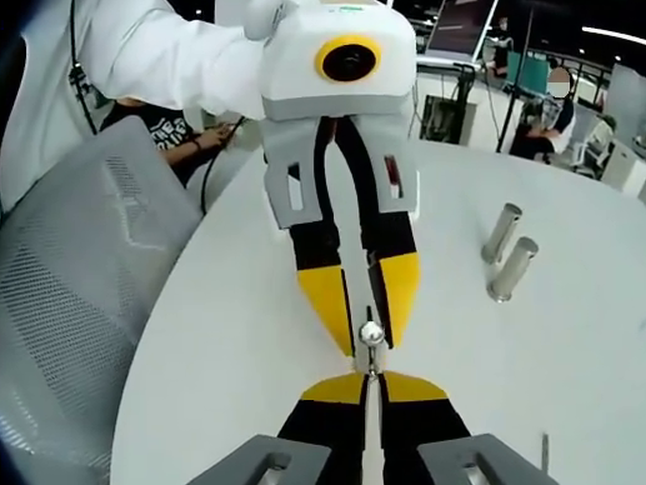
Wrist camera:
**how far the surface at (324, 340) from the surface at (161, 379)**
0.139 metres

**Determine the distance from the surface at (424, 266) to the surface at (426, 268).**
0.003 metres

**How far would I have to move to get from the surface at (390, 155) to the surface at (546, 264) in a straight line?**
0.249 metres

**Tell me the distance from the viewpoint to the surface at (546, 264).**
0.225 metres

